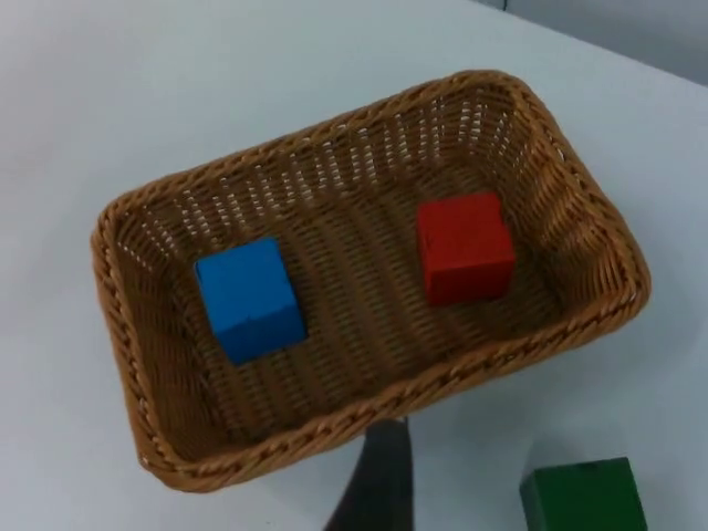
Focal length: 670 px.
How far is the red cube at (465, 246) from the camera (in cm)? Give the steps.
Real size ≈ 6.3 cm
Edge pixels: (458, 197), (473, 299)
Size in the image = sqrt((473 - 458)^2 + (299 - 197)^2) = 103 px
Distance from the camera = focal length * real size / size in the image = 670 * 6.3 / 103 = 41.0 cm
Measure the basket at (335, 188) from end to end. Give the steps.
Real size ≈ 28.8 cm
Edge pixels: (117, 362), (595, 182)
Size in the image = sqrt((595 - 117)^2 + (362 - 182)^2) = 511 px
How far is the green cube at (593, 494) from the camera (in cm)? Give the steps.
Real size ≈ 6.0 cm
Edge pixels: (521, 494), (637, 494)
Size in the image = 637 - 521 = 116 px
Distance from the camera = focal length * real size / size in the image = 670 * 6.0 / 116 = 34.7 cm
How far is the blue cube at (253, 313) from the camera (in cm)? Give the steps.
Real size ≈ 6.7 cm
Edge pixels: (232, 249), (266, 352)
Size in the image = sqrt((266 - 232)^2 + (352 - 249)^2) = 108 px
Distance from the camera = focal length * real size / size in the image = 670 * 6.7 / 108 = 41.6 cm
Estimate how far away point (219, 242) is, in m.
0.45
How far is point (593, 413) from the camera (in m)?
0.40
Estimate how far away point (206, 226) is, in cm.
44.1
